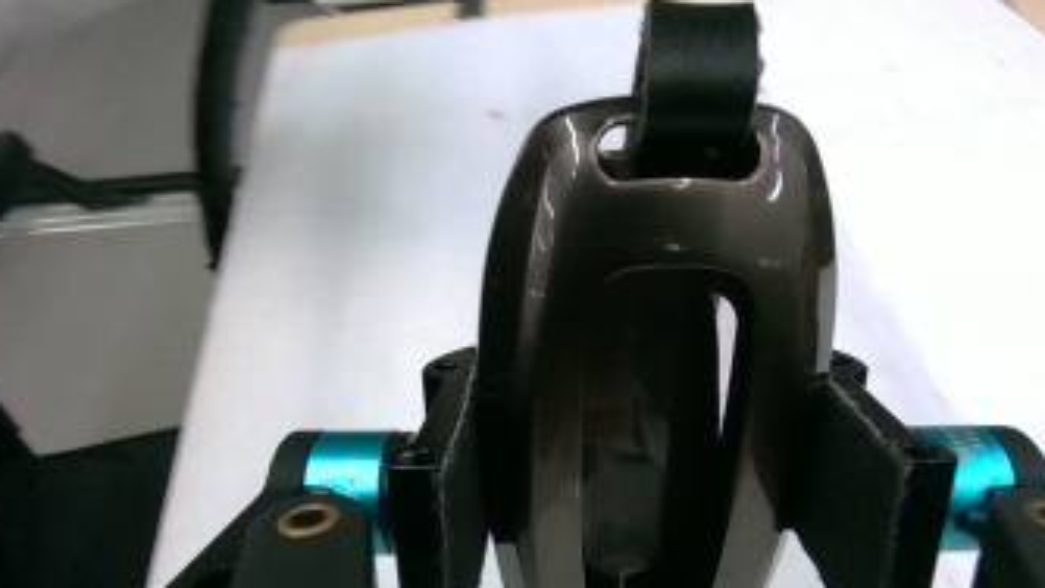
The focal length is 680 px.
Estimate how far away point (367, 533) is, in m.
0.07
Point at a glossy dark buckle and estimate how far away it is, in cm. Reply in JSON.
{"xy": [636, 455], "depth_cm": 9.0}
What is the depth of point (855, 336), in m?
0.28
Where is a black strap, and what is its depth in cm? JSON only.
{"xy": [696, 67], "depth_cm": 7.1}
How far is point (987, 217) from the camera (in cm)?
33.1
